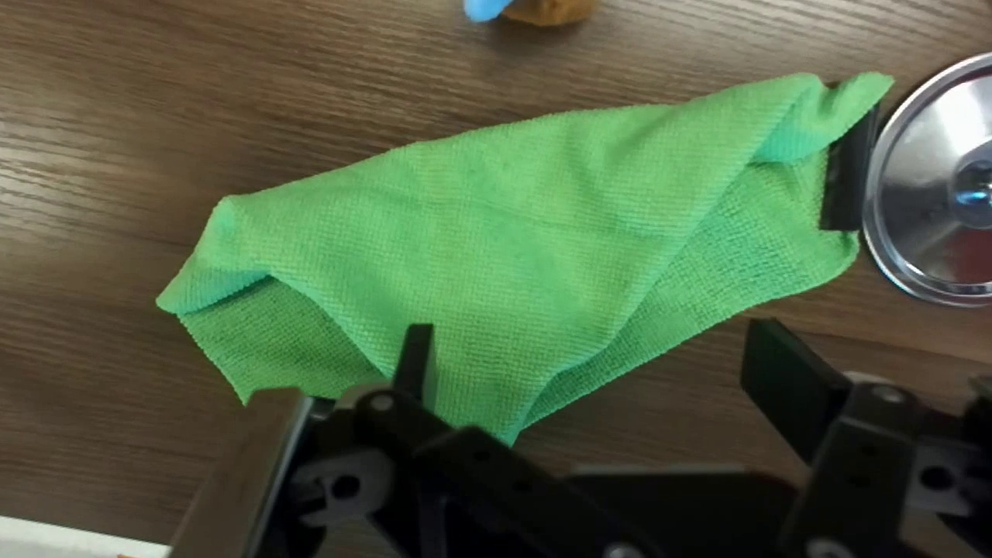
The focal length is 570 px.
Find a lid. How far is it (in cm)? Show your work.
Pixel: (917, 194)
Edge pixels: (926, 82), (926, 300)
Size in pixels = 300 - 82 = 218 px
Physical size ~ 8.9 cm
Distance = focal length * physical size / size in pixels = 570 * 8.9 / 218 = 23.3 cm
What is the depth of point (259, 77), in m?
0.230
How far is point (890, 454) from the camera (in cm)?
9.0
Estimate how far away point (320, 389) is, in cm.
24.6
